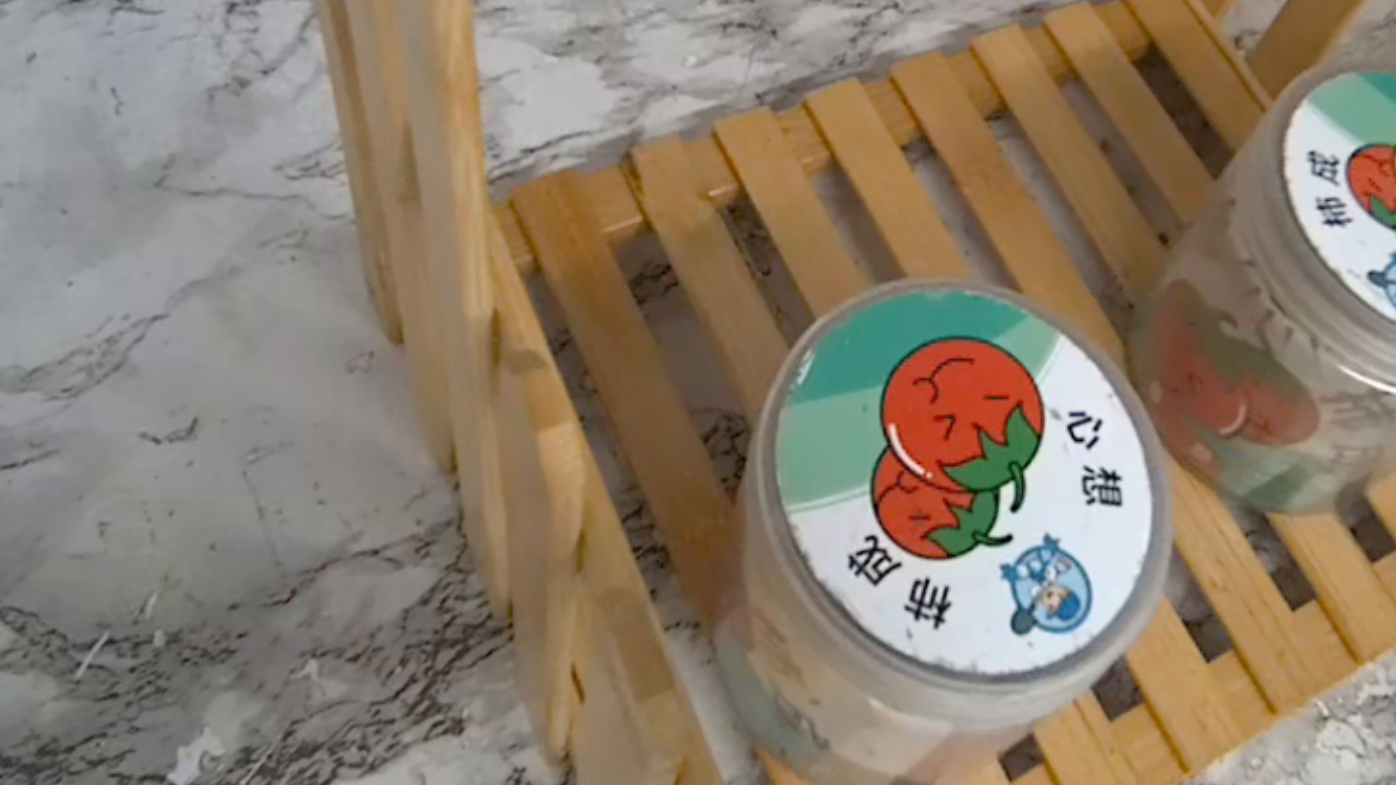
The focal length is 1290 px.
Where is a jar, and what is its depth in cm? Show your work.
Position in the image: (951, 488)
Opposite edges: (740, 511), (1162, 584)
Span in pixels = √((1162 - 740)² + (584 - 511)²) = 428 px
Actual span ≈ 8.1 cm
Distance from the camera = focal length × actual span / span in pixels = 1290 × 8.1 / 428 = 24.4 cm
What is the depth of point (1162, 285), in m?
0.36
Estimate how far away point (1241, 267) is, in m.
0.31
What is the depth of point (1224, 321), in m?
0.32
